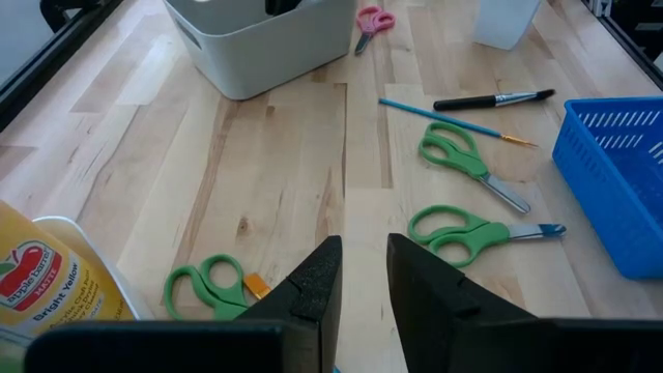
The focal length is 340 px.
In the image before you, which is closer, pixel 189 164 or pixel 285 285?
pixel 285 285

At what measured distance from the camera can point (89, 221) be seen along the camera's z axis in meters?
0.282

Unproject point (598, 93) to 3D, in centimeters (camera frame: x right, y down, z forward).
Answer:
(30.3, -11.0, 38.0)

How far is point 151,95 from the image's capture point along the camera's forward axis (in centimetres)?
38.3

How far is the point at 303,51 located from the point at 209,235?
227 millimetres

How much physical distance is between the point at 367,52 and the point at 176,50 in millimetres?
251

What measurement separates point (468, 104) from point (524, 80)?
97mm

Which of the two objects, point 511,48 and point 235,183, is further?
point 511,48

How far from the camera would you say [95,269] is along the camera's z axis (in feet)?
0.623

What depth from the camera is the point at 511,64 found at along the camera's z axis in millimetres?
416

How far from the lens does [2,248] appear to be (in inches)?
5.36

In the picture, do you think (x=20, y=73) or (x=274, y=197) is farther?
(x=20, y=73)

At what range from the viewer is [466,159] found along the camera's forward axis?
31.2 cm

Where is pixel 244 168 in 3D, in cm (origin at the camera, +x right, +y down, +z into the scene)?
(-8.4, -2.0, 31.6)

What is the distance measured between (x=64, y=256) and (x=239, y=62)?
235 millimetres

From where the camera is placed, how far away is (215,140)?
0.338 metres

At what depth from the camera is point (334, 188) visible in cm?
30.2

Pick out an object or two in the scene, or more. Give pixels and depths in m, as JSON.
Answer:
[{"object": "yellow-orange bottle", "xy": [47, 275], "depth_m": 0.156}]
